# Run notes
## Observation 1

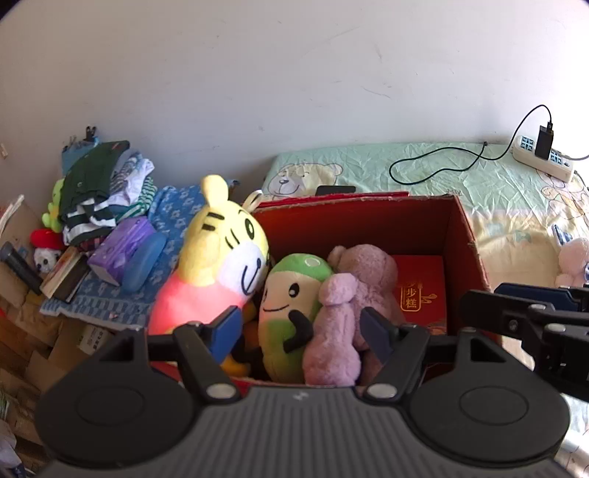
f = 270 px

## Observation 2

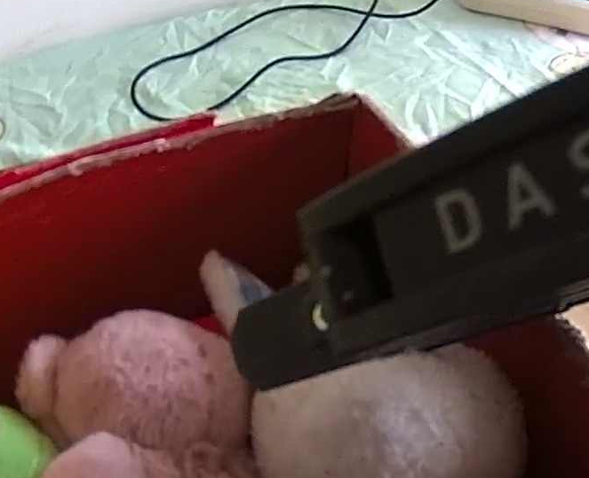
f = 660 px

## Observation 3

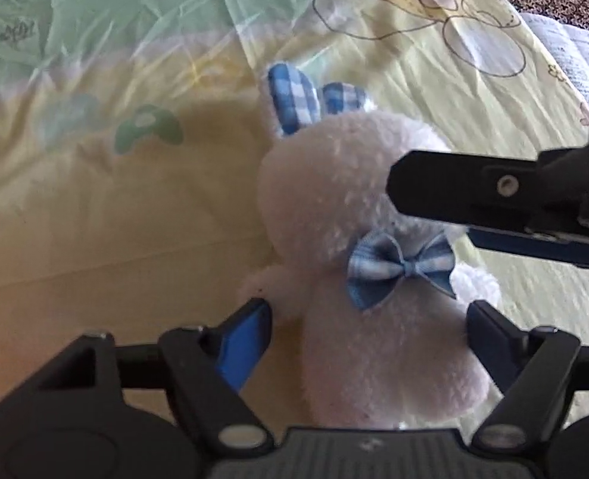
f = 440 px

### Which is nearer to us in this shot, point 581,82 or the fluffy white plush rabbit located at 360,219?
fluffy white plush rabbit located at 360,219

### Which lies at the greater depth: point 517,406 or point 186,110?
point 186,110

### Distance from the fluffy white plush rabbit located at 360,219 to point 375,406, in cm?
6.4

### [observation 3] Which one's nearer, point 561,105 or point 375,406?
point 375,406

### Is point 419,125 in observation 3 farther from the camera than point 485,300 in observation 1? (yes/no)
Yes.

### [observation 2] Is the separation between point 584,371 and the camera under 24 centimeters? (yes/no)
Yes.

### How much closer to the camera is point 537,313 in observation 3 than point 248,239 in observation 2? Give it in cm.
5.9

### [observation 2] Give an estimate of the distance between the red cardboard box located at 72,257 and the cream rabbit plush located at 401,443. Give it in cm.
13.1

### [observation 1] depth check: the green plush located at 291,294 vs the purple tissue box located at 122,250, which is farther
purple tissue box

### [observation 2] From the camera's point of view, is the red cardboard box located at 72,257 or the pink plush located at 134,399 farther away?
red cardboard box

